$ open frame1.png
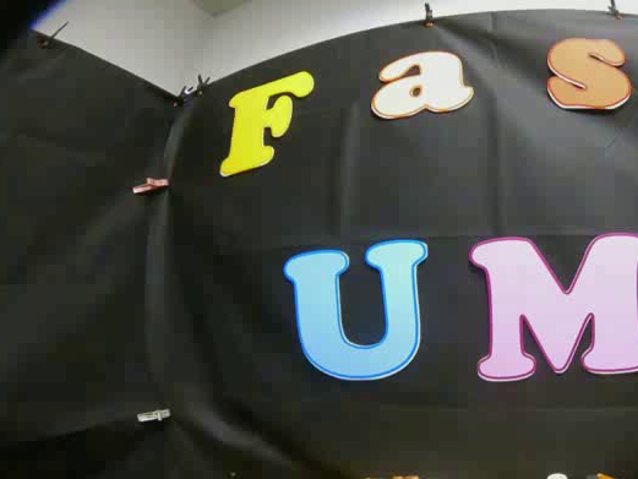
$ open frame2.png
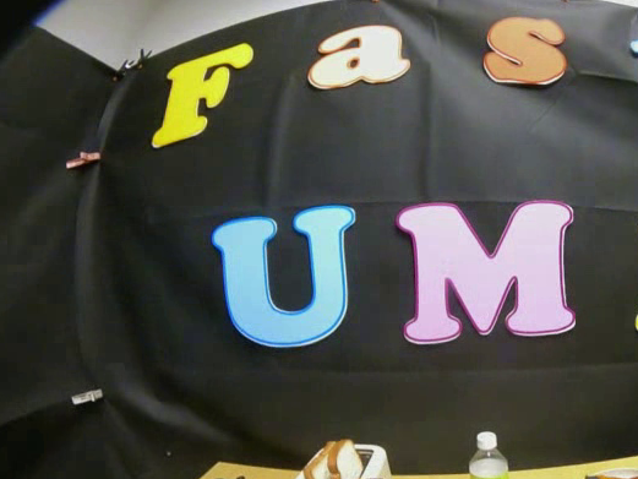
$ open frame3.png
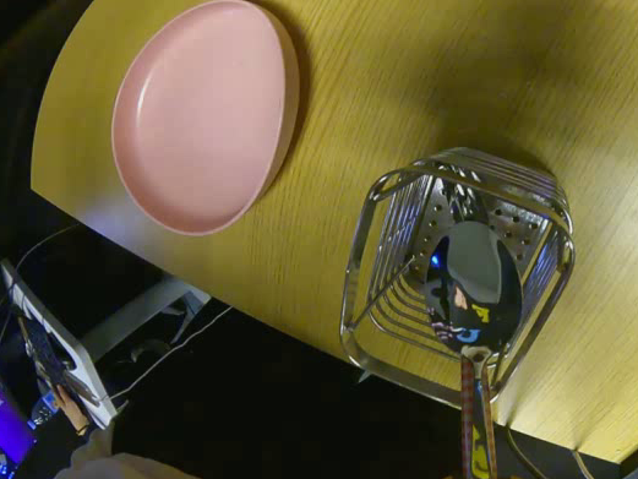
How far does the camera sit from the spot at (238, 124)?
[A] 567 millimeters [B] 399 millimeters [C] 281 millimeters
C
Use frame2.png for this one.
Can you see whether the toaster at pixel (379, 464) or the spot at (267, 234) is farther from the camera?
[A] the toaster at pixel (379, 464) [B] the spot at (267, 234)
B
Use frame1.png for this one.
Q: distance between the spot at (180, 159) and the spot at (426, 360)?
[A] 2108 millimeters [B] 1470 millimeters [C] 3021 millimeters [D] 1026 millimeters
D
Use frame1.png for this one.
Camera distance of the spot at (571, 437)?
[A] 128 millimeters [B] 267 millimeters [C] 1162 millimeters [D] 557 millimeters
D
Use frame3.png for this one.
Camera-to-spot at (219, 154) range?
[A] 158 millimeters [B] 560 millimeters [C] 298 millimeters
C
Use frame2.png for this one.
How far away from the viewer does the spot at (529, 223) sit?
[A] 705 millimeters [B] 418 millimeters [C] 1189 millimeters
A
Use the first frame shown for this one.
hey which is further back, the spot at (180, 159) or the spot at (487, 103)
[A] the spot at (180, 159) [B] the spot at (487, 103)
A
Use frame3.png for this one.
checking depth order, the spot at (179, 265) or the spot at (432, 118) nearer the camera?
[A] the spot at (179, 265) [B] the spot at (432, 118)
B
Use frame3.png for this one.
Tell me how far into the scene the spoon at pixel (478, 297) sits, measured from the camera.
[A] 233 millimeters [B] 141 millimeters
B
